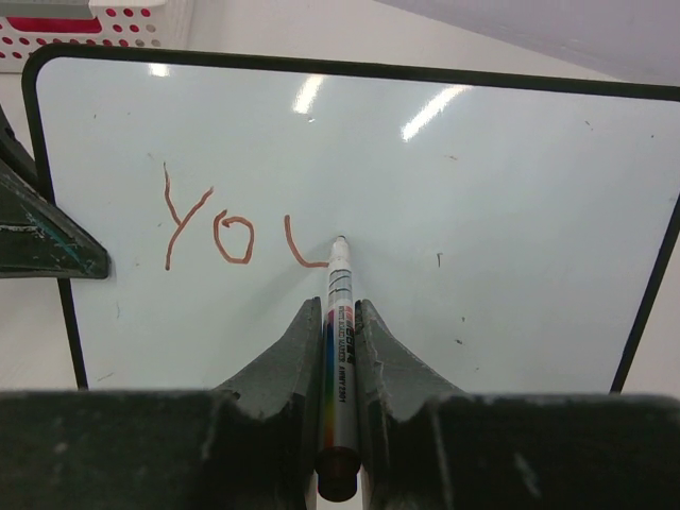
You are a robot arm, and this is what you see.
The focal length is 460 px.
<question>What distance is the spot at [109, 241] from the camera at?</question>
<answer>It's 9.1 in away.</answer>
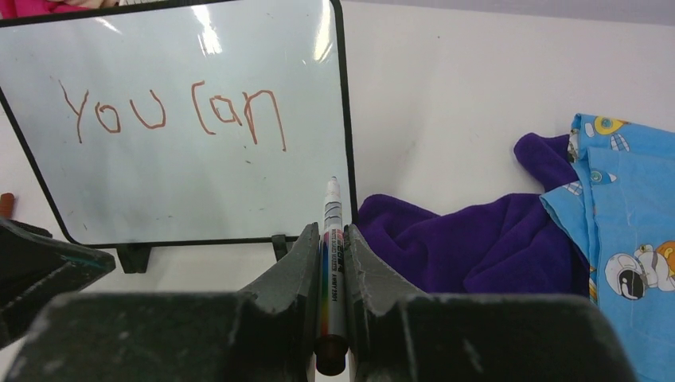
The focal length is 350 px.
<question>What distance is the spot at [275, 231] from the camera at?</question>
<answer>It's 12.8 in away.</answer>
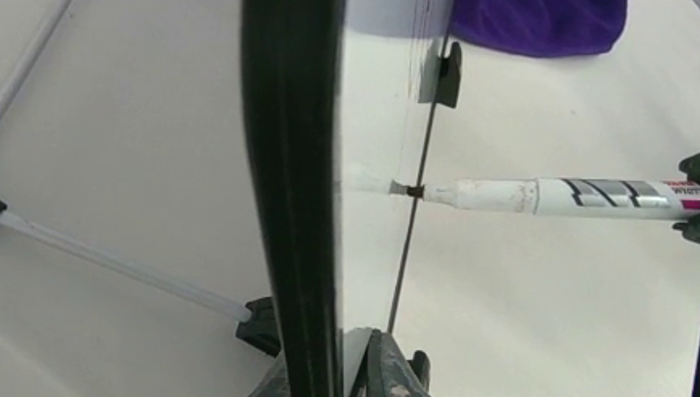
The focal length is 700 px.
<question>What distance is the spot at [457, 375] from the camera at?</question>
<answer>It's 11.4 in away.</answer>
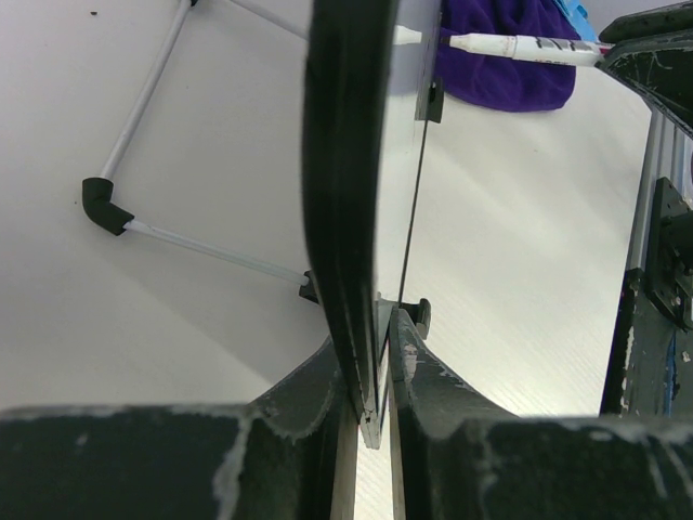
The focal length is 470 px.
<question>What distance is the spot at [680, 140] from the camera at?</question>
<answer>It's 24.2 in away.</answer>
